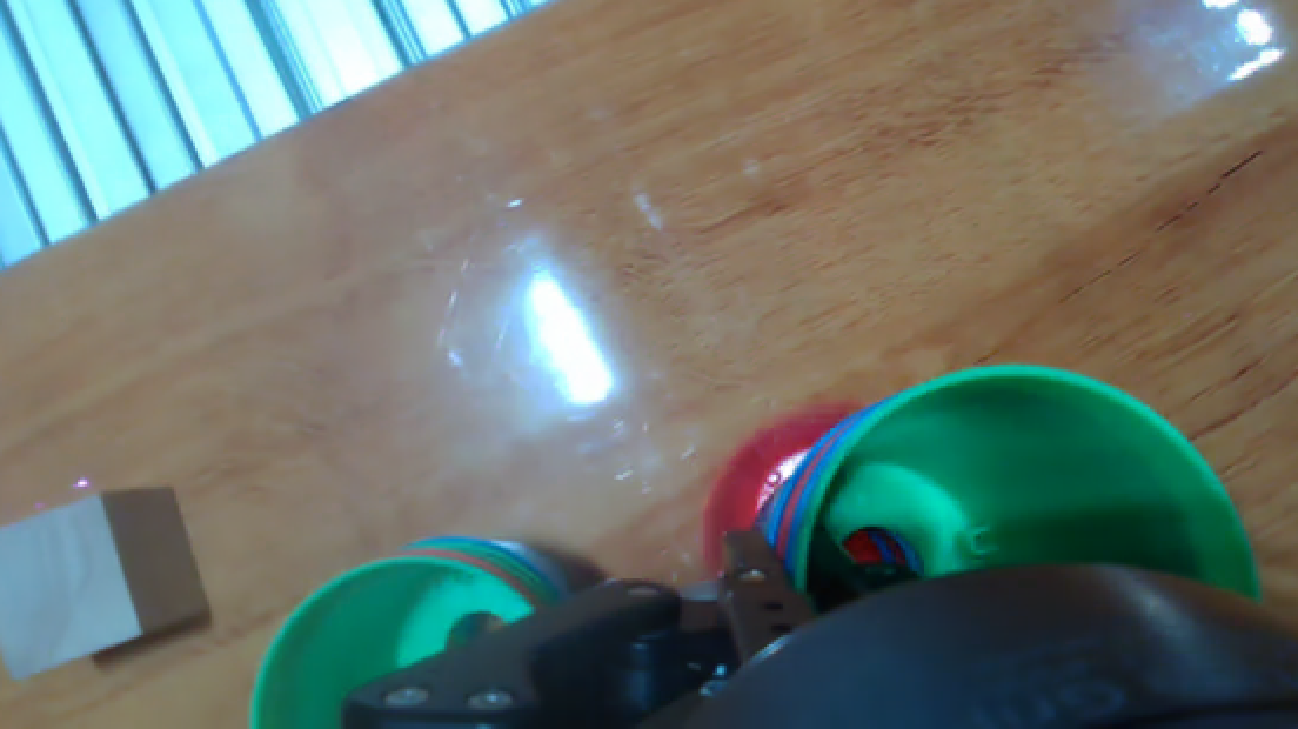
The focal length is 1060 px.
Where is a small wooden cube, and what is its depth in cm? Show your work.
Position in the image: (85, 572)
Edges: (64, 505), (111, 646)
Size in pixels = √((111 − 64)² + (646 − 505)²) = 149 px
Physical size ≈ 4.8 cm
Distance = focal length × physical size ÷ size in pixels = 1060 × 4.8 ÷ 149 = 34.1 cm
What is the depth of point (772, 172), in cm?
39.8
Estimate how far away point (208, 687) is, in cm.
38.9
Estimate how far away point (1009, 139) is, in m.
0.394
